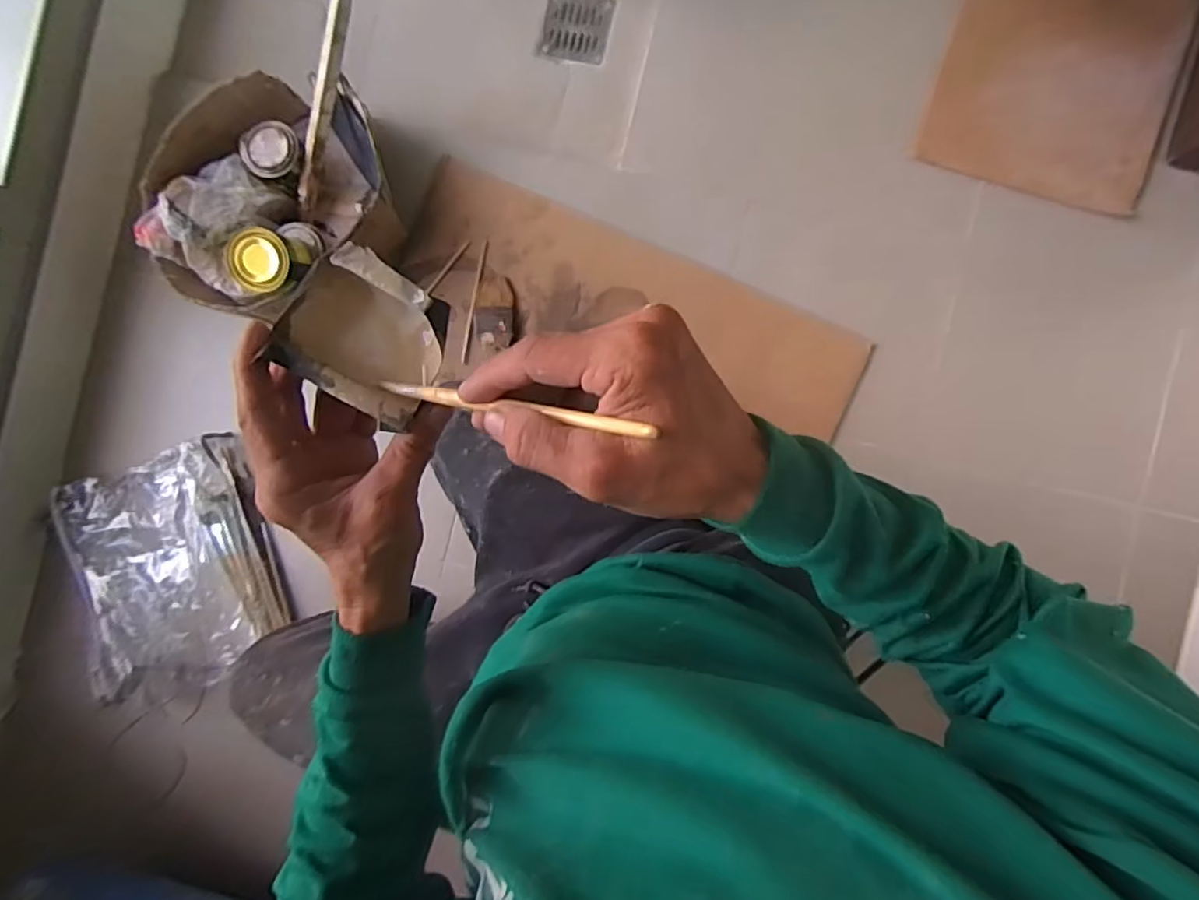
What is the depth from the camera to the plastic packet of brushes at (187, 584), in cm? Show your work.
Opposite edges: (131, 467), (206, 690)
Physical size across the line of sight ≈ 32.1 cm
Size in the image = sqrt((206 - 131)^2 + (690 - 467)^2) = 235 px
Focal length ≈ 600 px
Depth = focal length * physical size / size in the image = 600 * 32.1 / 235 = 82.0 cm
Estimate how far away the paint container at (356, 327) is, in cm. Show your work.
Opposite edges: (298, 289), (438, 376)
Physical size across the line of sight ≈ 8.6 cm
Size in the image = sqrt((438 - 298)^2 + (376 - 289)^2) = 165 px
Depth = focal length * physical size / size in the image = 600 * 8.6 / 165 = 31.3 cm
